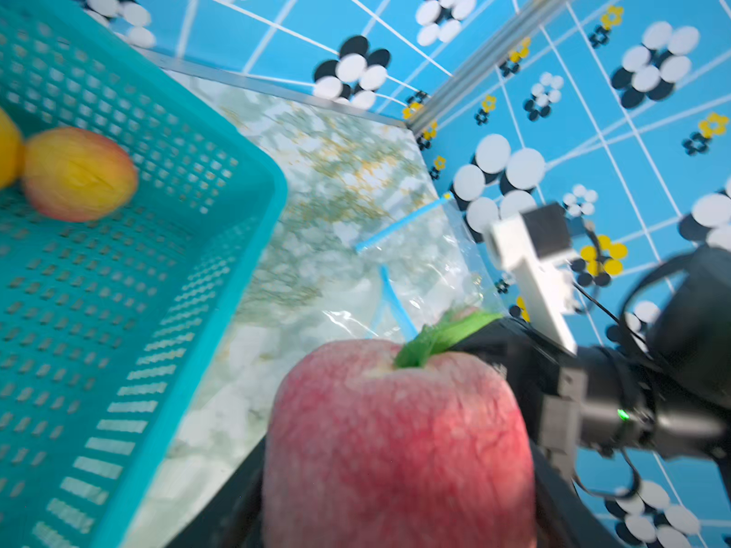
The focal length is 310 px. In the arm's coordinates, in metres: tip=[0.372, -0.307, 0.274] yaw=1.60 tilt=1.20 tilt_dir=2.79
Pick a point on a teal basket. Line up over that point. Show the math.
Teal basket: pixel (85, 316)
Spot straight below the gripper: (172, 458)
Error right in the image: about -0.093 m
Error up in the image: about 0.089 m
Image right, in the arm's axes = (cos(yaw), sin(yaw)) = (cos(1.60), sin(1.60)) = (-0.029, 1.000)
Image up, in the arm's axes = (-sin(yaw), cos(yaw)) = (-1.000, -0.029)
Move = error right * image right + error up * image up = -0.093 * (-0.029, 1.000) + 0.089 * (-1.000, -0.029) = (-0.086, -0.096) m
Goal = tip + move = (0.372, -0.307) + (-0.086, -0.096) = (0.286, -0.403) m
Length of the move = sqrt((-0.086)^2 + (-0.096)^2) = 0.129 m
Already lined up (within 0.02 m)? 0.129 >= 0.02, so no
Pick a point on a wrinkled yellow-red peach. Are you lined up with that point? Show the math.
Wrinkled yellow-red peach: pixel (79, 172)
Spot straight below the gripper: (172, 458)
Error right in the image: about -0.134 m
Error up in the image: about 0.169 m
Image right, in the arm's axes = (cos(yaw), sin(yaw)) = (cos(1.60), sin(1.60)) = (-0.029, 1.000)
Image up, in the arm's axes = (-sin(yaw), cos(yaw)) = (-1.000, -0.029)
Move = error right * image right + error up * image up = -0.134 * (-0.029, 1.000) + 0.169 * (-1.000, -0.029) = (-0.165, -0.139) m
Goal = tip + move = (0.372, -0.307) + (-0.165, -0.139) = (0.207, -0.446) m
Length of the move = sqrt((-0.165)^2 + (-0.139)^2) = 0.216 m
Lined up (within 0.02 m)? 0.216 >= 0.02, so no
